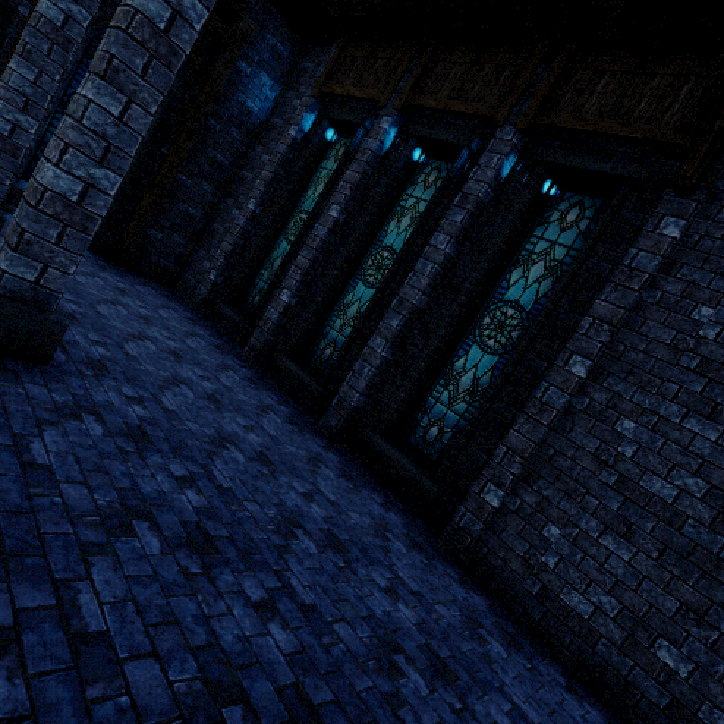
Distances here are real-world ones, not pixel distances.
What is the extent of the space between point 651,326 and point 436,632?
417 centimetres

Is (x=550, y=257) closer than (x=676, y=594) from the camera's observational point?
No

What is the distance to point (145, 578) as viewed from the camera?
2.85 meters

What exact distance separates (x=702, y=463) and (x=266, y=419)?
555 cm

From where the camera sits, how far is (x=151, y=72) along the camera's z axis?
4.45 m

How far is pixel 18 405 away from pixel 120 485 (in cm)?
112

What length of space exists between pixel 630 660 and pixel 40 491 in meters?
5.42

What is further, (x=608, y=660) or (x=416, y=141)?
(x=416, y=141)

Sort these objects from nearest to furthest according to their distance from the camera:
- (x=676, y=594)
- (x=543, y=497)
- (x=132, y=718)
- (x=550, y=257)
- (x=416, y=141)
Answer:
(x=132, y=718)
(x=676, y=594)
(x=543, y=497)
(x=550, y=257)
(x=416, y=141)

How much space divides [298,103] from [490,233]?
713cm

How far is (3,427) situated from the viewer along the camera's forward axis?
3558 millimetres

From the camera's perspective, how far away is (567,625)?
4807 millimetres

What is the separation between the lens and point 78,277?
8.80 m

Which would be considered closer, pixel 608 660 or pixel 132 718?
pixel 132 718

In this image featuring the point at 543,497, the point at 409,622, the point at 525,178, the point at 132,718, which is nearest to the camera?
the point at 132,718

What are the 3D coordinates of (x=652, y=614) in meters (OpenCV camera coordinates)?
(2.97, 2.58, 4.36)

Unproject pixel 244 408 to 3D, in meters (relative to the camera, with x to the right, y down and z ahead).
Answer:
(-1.71, 0.70, 7.00)

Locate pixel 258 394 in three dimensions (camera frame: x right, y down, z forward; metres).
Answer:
(-1.73, 0.59, 8.11)

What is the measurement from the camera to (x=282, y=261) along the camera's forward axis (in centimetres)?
1058

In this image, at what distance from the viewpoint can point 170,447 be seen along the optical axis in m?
4.61

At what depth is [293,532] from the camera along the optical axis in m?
4.31

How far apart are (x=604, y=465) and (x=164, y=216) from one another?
1154 cm

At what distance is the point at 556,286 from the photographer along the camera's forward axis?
22.0 feet
